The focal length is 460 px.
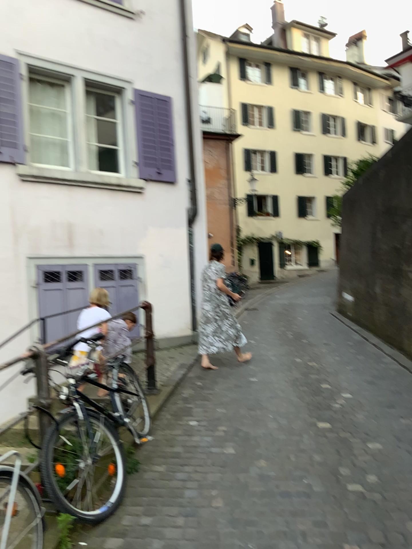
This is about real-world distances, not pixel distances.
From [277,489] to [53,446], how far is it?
4.68 ft

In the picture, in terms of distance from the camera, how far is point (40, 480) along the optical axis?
2.38 m

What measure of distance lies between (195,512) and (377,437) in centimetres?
170

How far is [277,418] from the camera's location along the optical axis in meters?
4.03

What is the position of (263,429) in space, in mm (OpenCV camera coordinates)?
(477, 1303, 3803)

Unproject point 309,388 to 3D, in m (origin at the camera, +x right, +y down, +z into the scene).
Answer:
(1.07, 1.21, 4.78)

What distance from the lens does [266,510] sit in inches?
104

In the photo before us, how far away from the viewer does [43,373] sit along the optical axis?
8.95 ft

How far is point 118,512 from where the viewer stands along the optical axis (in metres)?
2.67

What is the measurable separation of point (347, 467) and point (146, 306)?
2526 millimetres

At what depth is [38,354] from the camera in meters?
2.76

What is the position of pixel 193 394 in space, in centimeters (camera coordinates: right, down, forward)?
(-14, 126, 472)

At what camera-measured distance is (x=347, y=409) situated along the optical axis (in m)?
4.17

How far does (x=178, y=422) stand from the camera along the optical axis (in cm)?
398

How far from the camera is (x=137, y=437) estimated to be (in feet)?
11.9
